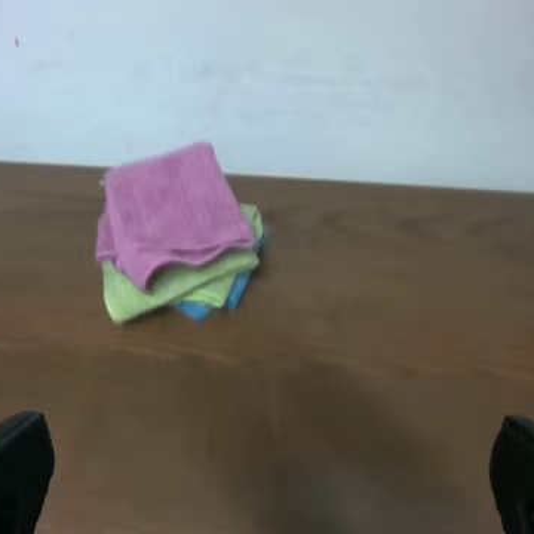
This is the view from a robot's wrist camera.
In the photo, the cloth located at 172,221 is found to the left of the gripper.
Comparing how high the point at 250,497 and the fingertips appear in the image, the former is lower.
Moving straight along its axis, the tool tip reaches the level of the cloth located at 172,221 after 40.1 cm.
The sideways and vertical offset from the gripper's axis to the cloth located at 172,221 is 9.9 cm left and 10.6 cm down.
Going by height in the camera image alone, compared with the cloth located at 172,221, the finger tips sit lower.
